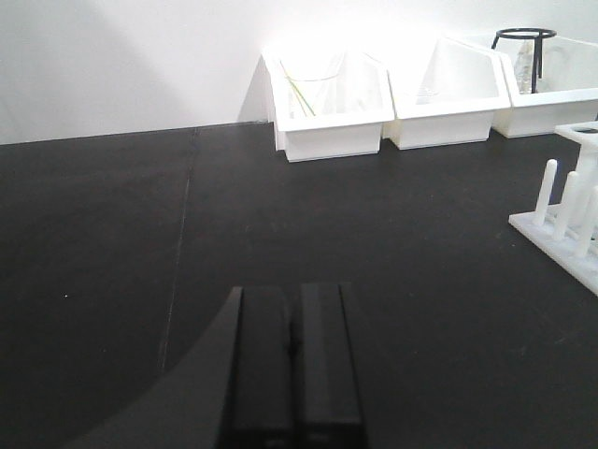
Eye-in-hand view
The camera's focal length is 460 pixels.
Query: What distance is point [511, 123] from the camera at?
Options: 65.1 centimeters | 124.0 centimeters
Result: 65.1 centimeters
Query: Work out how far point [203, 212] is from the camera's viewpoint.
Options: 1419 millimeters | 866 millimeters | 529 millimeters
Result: 529 millimeters
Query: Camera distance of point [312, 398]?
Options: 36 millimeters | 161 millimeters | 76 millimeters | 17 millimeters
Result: 76 millimeters
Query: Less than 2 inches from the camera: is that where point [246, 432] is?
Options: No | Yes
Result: No
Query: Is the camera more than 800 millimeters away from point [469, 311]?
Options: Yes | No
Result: No
